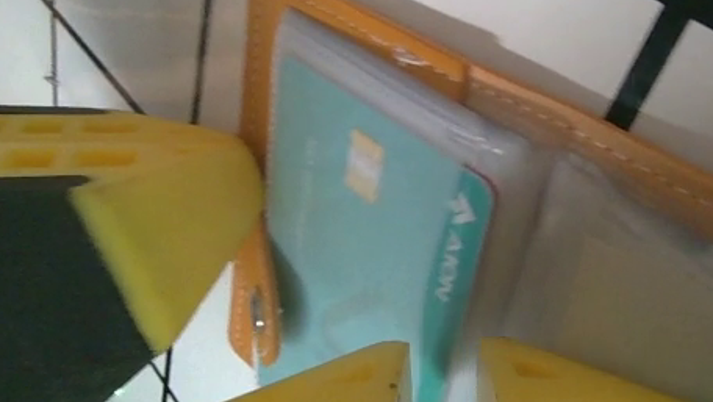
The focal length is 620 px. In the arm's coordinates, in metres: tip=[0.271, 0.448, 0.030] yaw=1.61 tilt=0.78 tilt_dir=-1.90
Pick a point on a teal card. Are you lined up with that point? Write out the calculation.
Teal card: pixel (355, 215)
Where the gripper would land if lowered vertically: (458, 361)
Gap right in the picture ≈ -0.023 m
Gap up in the picture ≈ 0.019 m
Picture right, in the arm's axes = (cos(yaw), sin(yaw)) = (cos(1.61), sin(1.61)) = (-0.039, 0.999)
Picture up, in the arm's axes = (-sin(yaw), cos(yaw)) = (-0.999, -0.039)
Move = gap right · picture right + gap up · picture up = -0.023 · (-0.039, 0.999) + 0.019 · (-0.999, -0.039) = (-0.018, -0.024) m
Goal = tip + move = (0.271, 0.448) + (-0.018, -0.024) = (0.253, 0.424) m
Length of the move = √((-0.018)² + (-0.024)²) = 0.030 m
Lined up (within 0.02 m)? 0.030 ≥ 0.02, so no
